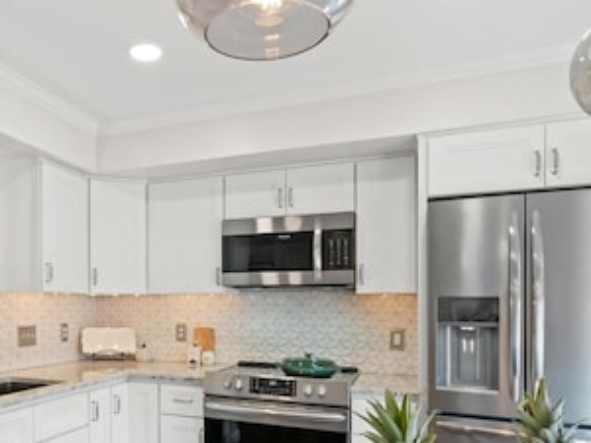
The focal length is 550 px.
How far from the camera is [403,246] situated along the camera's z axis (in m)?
3.33

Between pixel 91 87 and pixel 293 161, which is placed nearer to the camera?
pixel 91 87

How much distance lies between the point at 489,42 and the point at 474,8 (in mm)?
350

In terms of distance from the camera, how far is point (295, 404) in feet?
9.79

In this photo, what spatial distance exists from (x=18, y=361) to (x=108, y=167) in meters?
1.39

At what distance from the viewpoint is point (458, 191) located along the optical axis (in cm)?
300

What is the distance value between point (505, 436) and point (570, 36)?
1.78 metres

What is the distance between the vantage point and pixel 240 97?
3.29 m

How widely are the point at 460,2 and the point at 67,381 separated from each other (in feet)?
8.37

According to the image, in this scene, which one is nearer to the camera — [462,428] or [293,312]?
[462,428]

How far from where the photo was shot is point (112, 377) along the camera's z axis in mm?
3063

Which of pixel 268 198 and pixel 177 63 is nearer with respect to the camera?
pixel 177 63

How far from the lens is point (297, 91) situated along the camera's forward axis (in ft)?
10.6

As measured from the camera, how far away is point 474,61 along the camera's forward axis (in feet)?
9.92

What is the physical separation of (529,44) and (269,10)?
7.34 ft

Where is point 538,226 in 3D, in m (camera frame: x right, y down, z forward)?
(1.03, 0.05, 2.75)

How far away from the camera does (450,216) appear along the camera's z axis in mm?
2878

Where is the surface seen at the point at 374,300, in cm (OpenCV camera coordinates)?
(46, 52, 363)

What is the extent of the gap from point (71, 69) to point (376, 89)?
1.58m

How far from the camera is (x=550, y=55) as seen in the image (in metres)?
2.96

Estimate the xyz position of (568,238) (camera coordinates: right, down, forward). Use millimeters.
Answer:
(1132, 98, 2723)
